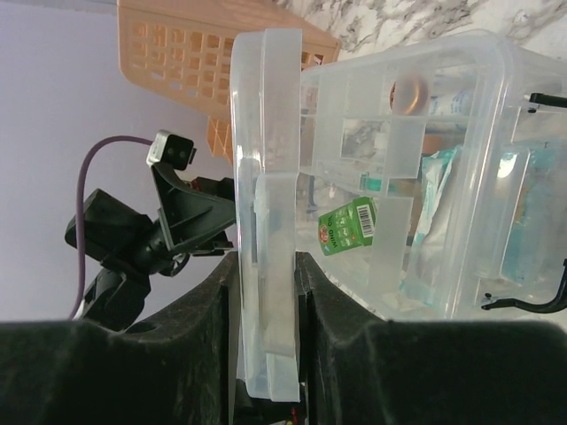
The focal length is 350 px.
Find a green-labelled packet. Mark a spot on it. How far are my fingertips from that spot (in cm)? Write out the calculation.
Where the fingertips would meet: pixel (269, 257), depth: about 14.9 cm
Green-labelled packet: pixel (345, 227), depth: about 25.2 cm
Ahead = object depth - fingertip depth = 25.2 - 14.9 = 10.3 cm
Right of the fingertips: about 5.1 cm
Down from the fingertips: about -0.8 cm
Total distance = sqrt(ahead^2 + right^2 + down^2) = sqrt(10.3^2 + 5.1^2 + (-0.8)^2) = 11.5 cm
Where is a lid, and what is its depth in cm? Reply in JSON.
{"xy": [267, 57], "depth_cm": 11.2}
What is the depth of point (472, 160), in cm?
15.9
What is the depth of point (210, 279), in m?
0.109
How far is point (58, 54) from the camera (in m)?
0.718
